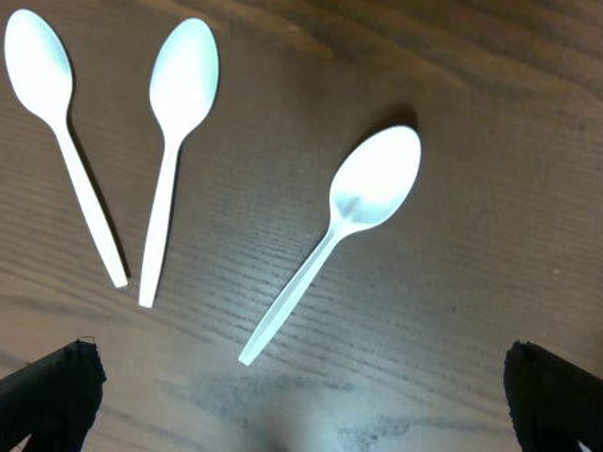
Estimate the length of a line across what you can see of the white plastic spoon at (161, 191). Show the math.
Real span ≈ 17.0 cm
Edge pixels: (139, 304), (196, 18)
Span in pixels = √((196 - 139)² + (304 - 18)²) = 292 px
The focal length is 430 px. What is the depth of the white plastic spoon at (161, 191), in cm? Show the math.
Depth = focal length × real span / span in pixels = 430 × 17.0 / 292 = 25.0 cm
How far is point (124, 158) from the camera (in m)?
0.25
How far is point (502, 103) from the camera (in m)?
0.22
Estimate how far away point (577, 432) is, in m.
0.07
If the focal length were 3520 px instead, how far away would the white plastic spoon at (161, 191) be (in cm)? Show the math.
Depth = focal length × real span / span in pixels = 3520 × 17.0 / 292 = 204.9 cm
